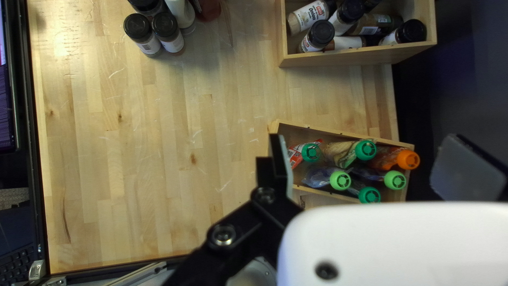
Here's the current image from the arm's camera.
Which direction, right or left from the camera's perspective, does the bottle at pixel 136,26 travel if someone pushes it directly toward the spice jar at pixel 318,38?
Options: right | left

right

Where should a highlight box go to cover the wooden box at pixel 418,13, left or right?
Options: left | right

right

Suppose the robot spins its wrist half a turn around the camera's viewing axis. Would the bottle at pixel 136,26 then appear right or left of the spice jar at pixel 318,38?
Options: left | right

right

